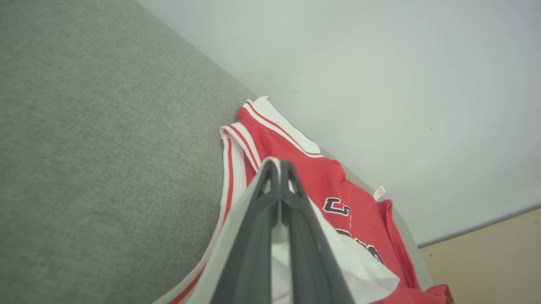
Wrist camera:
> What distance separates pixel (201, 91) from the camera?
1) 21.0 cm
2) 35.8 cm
1) 21.0 cm
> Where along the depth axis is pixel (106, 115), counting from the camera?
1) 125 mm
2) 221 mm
1) 125 mm
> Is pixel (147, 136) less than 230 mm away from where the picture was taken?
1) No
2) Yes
2) Yes
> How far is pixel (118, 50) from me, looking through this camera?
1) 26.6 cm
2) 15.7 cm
2) 15.7 cm
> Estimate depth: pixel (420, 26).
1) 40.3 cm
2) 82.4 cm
1) 40.3 cm
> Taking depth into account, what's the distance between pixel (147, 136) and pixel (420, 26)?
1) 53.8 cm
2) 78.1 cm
1) 53.8 cm
